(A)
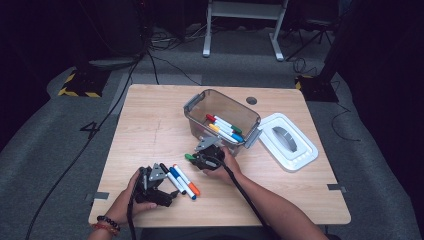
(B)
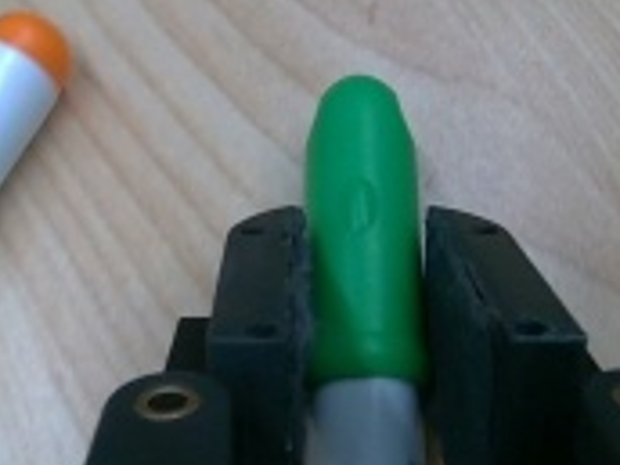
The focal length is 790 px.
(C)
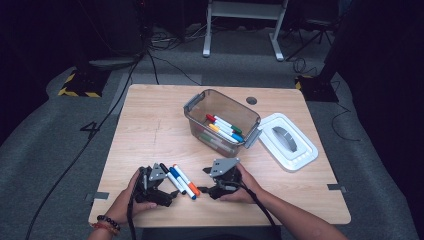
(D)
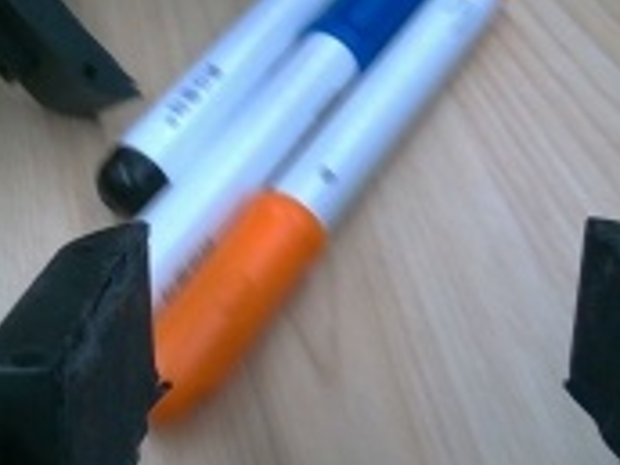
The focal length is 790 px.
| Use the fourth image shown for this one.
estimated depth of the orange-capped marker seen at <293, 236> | 14 cm |
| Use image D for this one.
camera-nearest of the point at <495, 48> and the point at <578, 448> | The point at <578, 448> |
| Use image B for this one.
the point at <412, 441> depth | 8 cm |
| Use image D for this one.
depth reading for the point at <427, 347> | 15 cm |
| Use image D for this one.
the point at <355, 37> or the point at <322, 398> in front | The point at <322, 398> |
